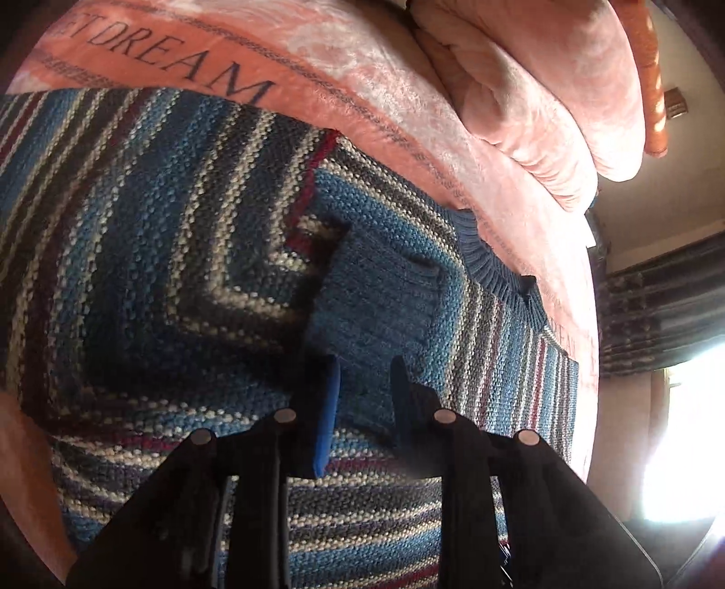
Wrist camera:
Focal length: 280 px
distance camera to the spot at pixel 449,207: 9 inches
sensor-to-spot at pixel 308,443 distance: 3 inches
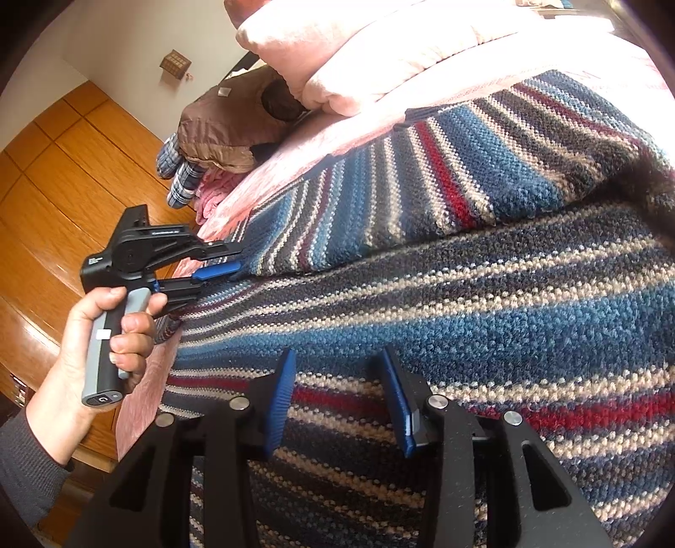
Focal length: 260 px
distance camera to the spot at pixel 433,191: 6 inches
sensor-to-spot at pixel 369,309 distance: 6 inches
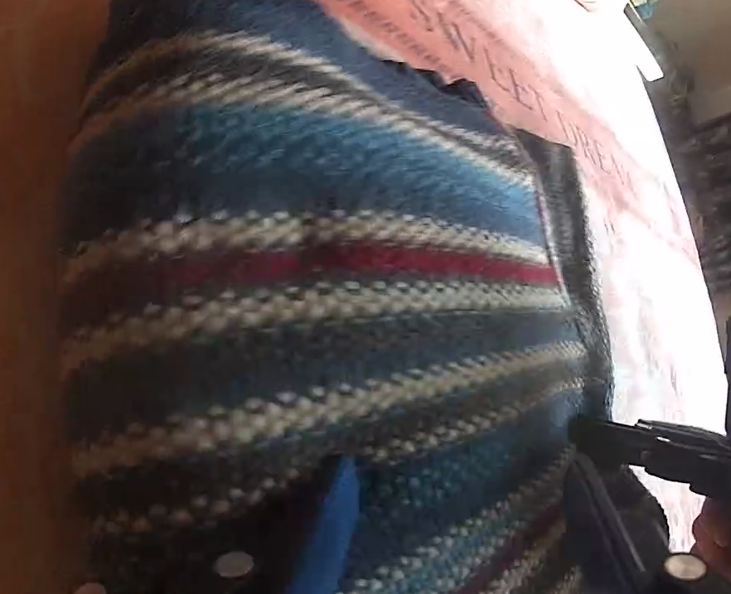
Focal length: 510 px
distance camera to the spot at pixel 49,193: 5 inches
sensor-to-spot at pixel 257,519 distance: 4 inches
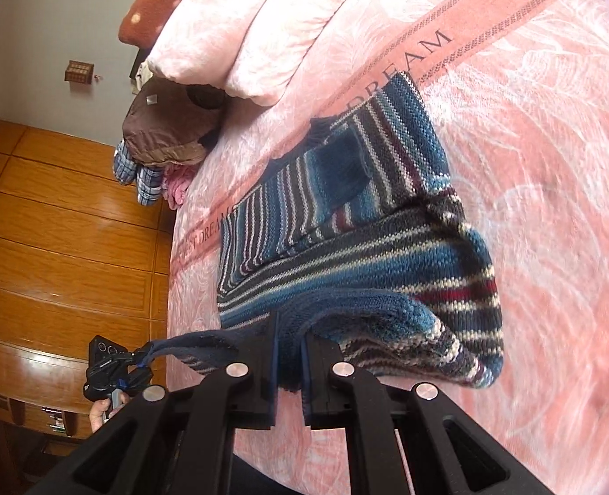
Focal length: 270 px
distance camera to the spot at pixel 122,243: 75 inches
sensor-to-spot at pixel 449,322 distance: 8 inches
